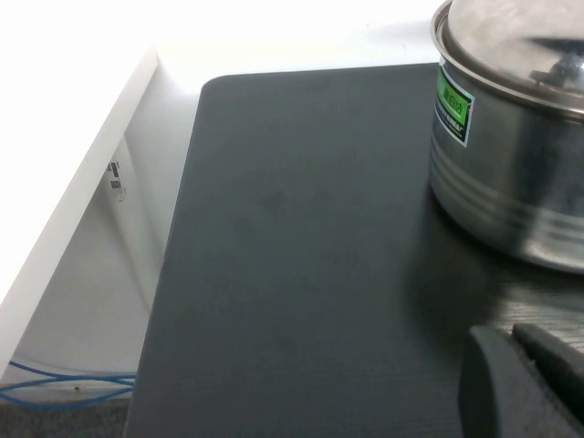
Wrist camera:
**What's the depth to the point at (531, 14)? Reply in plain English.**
Around 0.348 m.

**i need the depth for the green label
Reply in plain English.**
Somewhere near 0.373 m.

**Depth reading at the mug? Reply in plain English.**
I can't spot any mug.

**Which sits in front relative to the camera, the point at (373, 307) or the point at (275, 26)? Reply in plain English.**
The point at (373, 307).

